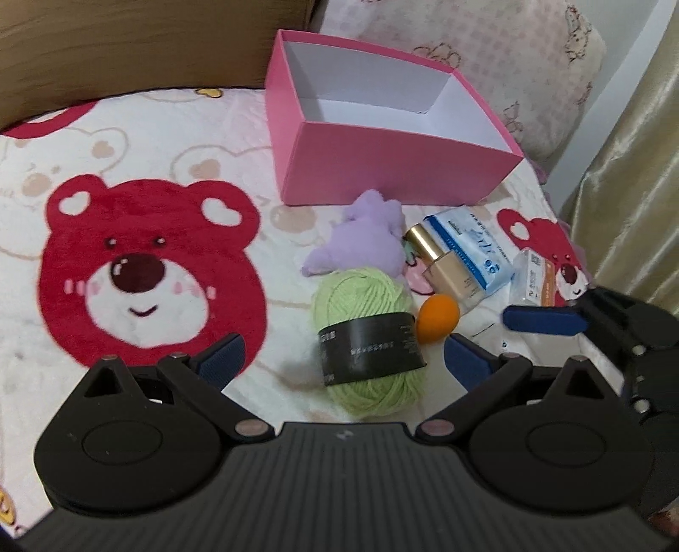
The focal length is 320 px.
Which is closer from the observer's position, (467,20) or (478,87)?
(467,20)

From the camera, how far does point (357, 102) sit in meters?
0.45

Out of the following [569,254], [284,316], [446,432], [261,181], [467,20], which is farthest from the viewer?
[569,254]

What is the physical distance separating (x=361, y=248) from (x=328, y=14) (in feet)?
1.17

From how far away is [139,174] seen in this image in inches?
10.96

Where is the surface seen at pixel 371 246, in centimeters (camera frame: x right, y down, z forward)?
(2.6, -1.5, 29.1)

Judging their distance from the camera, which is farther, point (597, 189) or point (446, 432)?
point (597, 189)

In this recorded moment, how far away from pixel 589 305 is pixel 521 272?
22.3 centimetres

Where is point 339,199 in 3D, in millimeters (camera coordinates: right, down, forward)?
(-5, -68, 335)

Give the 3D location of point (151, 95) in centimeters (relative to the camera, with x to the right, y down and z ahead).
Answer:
(-26.2, -22.8, 33.0)

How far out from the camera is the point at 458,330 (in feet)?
1.02

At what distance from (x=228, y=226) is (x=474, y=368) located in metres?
0.25

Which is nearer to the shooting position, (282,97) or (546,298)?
(282,97)

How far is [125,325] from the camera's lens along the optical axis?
8.29 inches

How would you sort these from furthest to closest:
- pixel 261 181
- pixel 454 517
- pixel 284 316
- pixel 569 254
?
pixel 569 254
pixel 261 181
pixel 284 316
pixel 454 517

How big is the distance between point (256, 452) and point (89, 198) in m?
0.33

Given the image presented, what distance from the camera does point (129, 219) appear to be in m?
0.25

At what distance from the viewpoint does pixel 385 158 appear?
288mm

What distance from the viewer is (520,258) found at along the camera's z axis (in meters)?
0.38

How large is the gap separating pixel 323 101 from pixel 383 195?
0.20 meters

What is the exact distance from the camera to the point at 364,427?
2.42 inches

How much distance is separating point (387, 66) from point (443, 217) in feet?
0.79

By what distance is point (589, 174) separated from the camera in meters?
0.60
